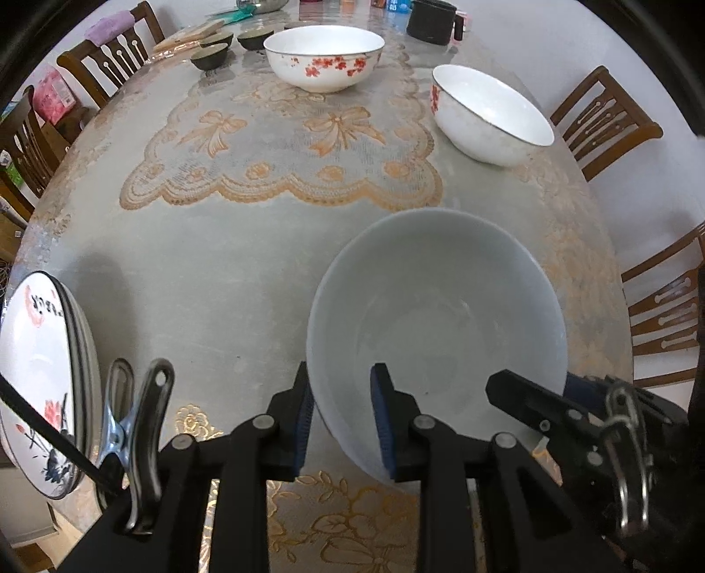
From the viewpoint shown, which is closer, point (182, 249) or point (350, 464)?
point (350, 464)

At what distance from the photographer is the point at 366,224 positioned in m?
0.183

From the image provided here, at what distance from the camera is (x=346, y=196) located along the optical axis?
189 millimetres

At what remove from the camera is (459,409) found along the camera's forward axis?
13.4cm

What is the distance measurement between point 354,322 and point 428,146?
19.0cm

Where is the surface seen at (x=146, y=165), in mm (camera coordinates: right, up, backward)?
(-197, 138, -195)

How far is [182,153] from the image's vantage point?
19.8 cm

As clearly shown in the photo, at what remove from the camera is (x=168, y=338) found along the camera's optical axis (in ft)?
0.499

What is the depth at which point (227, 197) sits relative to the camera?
18.4 centimetres

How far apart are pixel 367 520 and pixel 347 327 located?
0.125 metres

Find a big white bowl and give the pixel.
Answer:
(435, 326)

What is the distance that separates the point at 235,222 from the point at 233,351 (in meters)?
0.091

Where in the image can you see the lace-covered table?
[198, 264]

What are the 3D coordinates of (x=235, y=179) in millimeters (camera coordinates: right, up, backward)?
(-85, 98, -190)

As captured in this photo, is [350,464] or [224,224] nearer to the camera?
[350,464]

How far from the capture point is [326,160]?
199 mm

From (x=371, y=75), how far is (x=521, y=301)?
320 millimetres

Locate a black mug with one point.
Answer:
[429,26]

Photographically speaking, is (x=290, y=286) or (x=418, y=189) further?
(x=418, y=189)

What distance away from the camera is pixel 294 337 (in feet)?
0.518
